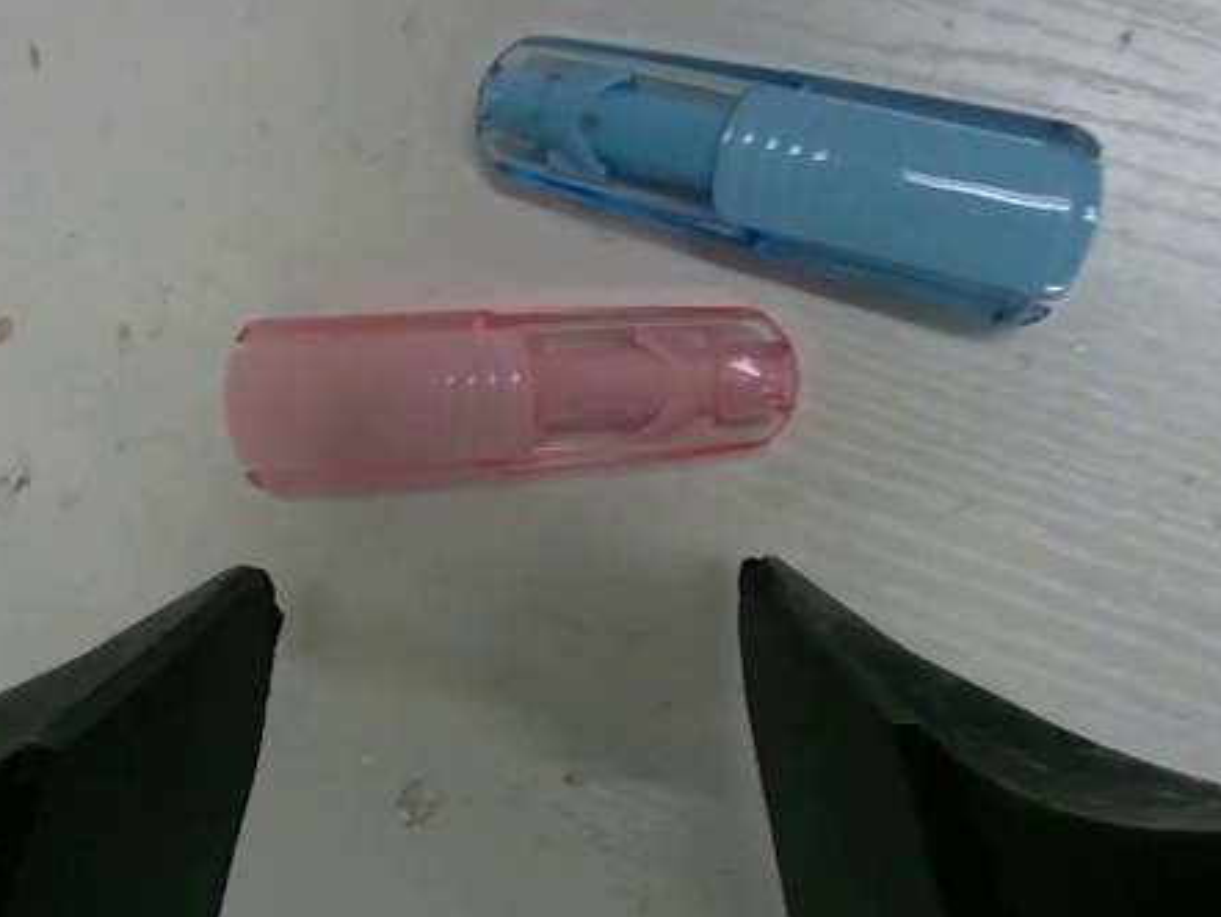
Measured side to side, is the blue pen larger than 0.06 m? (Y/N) N
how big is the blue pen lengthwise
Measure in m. Roughly 0.086 m at its longest.
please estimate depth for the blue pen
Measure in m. I'd say 0.143 m.
